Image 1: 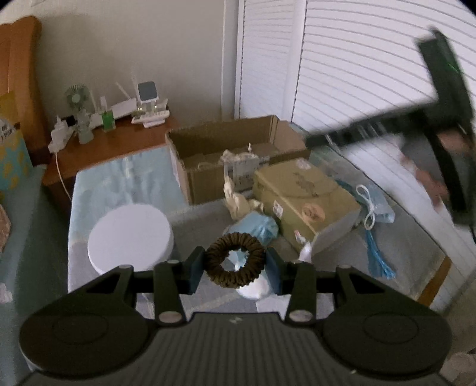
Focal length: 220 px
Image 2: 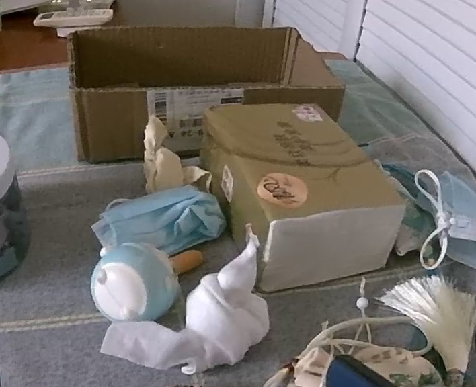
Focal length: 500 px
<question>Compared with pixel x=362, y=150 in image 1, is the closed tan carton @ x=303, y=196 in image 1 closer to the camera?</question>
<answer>Yep.</answer>
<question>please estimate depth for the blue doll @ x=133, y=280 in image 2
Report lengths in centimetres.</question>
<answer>Looks like 25.0 cm.</answer>
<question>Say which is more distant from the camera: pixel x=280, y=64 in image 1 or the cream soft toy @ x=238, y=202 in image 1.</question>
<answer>Pixel x=280, y=64 in image 1, it's more distant.</answer>
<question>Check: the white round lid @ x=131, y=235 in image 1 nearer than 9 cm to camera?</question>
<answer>Nope.</answer>
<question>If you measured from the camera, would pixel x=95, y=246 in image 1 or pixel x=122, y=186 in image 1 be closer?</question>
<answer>Pixel x=95, y=246 in image 1, by the look of it.</answer>
